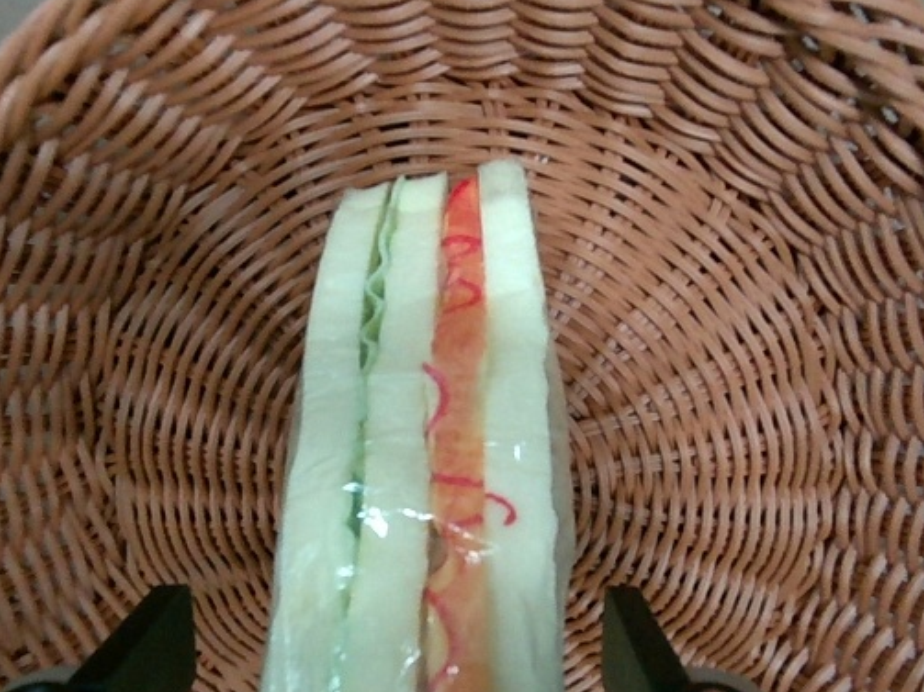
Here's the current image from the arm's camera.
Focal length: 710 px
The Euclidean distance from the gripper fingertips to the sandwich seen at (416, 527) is 1.9 inches.
